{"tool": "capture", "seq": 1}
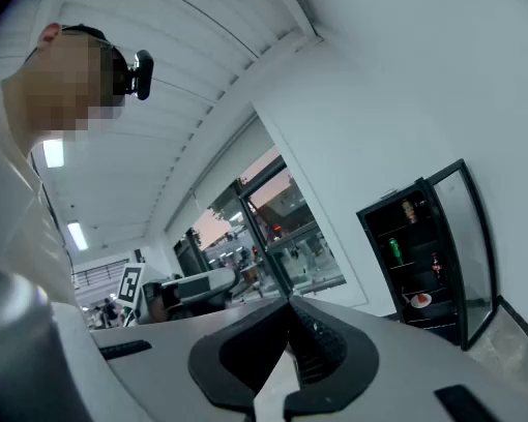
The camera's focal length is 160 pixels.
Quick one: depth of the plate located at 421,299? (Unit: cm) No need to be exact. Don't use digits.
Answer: Sixty-one centimetres.
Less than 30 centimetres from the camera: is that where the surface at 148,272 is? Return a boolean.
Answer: True
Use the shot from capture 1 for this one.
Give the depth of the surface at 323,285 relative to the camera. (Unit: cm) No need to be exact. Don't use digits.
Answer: One hundred fifty-five centimetres.
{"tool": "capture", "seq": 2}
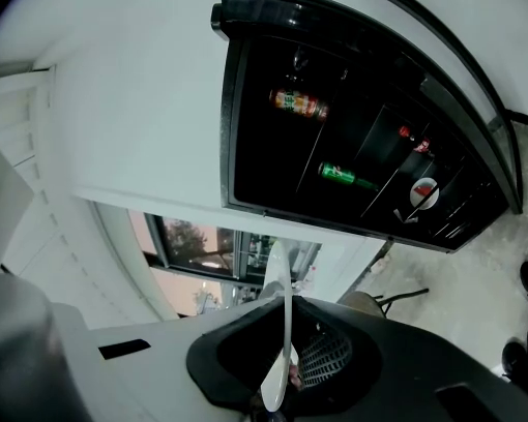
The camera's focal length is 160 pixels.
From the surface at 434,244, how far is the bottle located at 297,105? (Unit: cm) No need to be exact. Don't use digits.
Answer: Sixty-nine centimetres.
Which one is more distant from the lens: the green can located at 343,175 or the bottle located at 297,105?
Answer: The green can.
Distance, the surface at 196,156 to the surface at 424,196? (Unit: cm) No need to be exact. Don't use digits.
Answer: One hundred three centimetres.
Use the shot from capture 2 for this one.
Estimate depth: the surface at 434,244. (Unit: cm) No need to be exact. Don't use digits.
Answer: Thirty-eight centimetres.
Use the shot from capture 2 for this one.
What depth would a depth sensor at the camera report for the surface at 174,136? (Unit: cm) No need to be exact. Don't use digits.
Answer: Sixty-four centimetres.
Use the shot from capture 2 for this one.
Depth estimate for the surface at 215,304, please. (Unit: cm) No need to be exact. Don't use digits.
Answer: Two hundred five centimetres.
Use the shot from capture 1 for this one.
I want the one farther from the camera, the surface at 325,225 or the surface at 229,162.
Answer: The surface at 229,162.
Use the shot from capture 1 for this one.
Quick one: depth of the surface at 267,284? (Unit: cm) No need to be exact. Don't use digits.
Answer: Two hundred ten centimetres.
